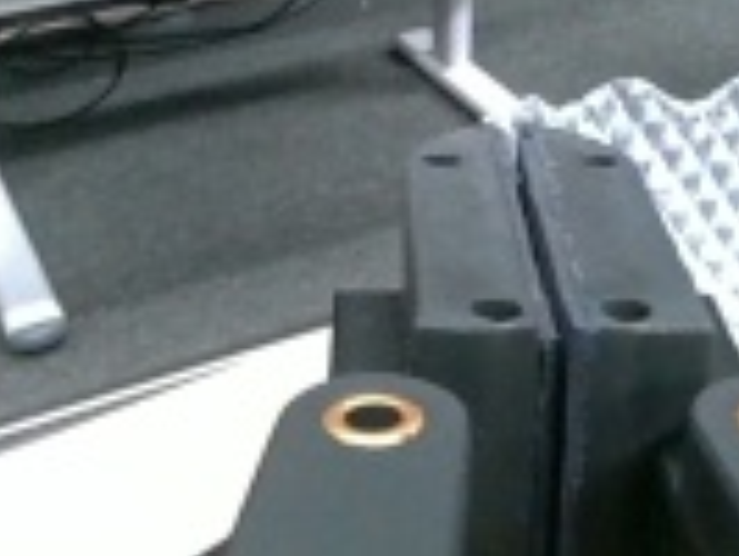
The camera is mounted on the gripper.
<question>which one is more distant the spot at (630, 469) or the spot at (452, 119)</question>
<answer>spot at (452, 119)</answer>
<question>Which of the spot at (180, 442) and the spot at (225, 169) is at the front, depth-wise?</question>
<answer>spot at (180, 442)</answer>
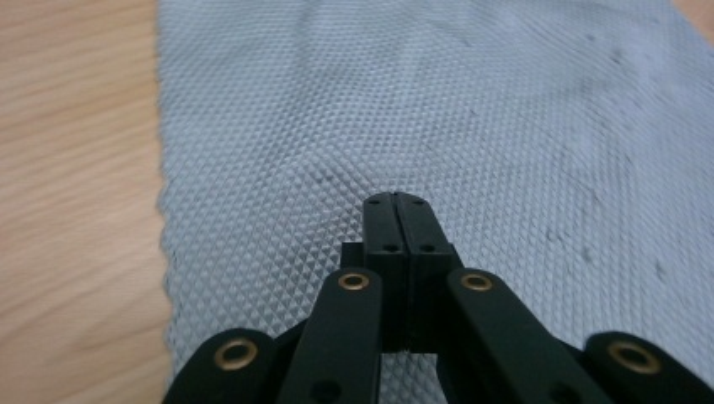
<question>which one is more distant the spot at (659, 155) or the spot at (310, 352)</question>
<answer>spot at (659, 155)</answer>
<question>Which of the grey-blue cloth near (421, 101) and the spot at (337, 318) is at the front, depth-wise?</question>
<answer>spot at (337, 318)</answer>
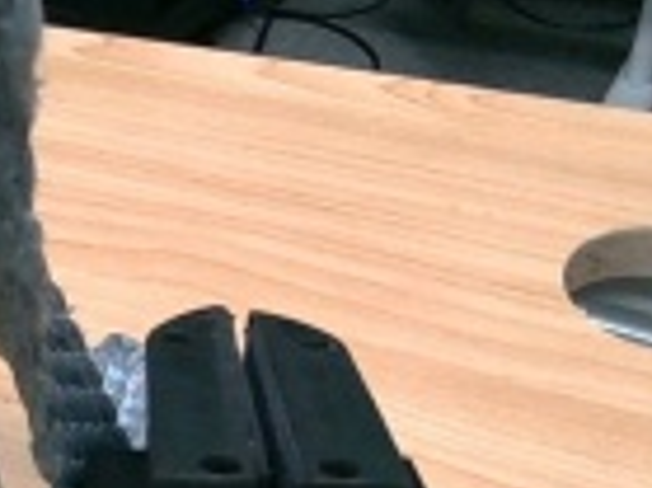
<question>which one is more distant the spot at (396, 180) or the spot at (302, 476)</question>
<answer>spot at (396, 180)</answer>
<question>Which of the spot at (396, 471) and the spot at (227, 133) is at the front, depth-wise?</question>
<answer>spot at (396, 471)</answer>
